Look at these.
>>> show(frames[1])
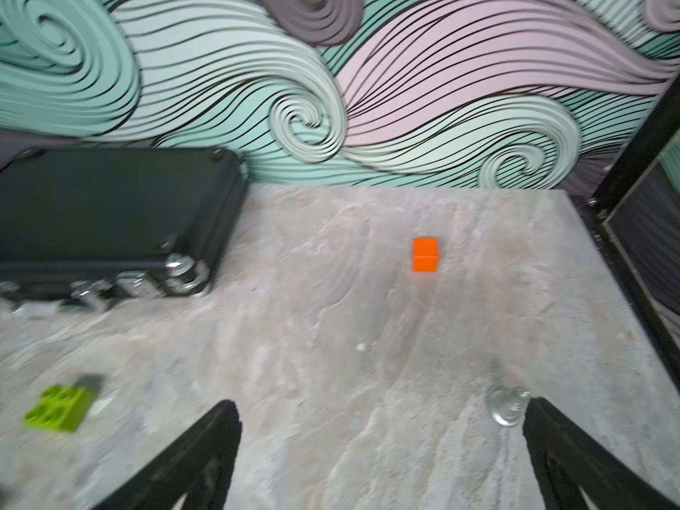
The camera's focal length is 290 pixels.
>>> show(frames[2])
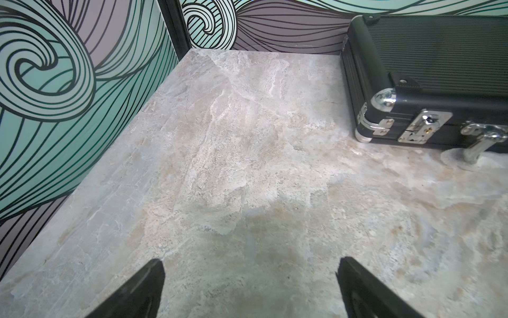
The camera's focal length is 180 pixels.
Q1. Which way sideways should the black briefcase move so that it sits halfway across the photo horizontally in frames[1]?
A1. Right.

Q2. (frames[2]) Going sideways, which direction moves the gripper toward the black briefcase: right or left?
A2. Right.

